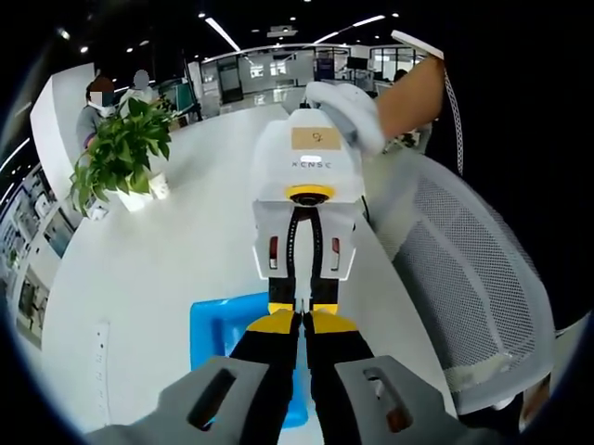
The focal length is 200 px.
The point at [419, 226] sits 11.7 in from the camera.
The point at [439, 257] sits 9.8 in from the camera.
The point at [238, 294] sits 11.0 in from the camera.
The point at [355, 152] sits 4.4 in from the camera.
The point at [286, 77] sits 162.7 in from the camera.
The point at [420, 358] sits 7.1 in from the camera.
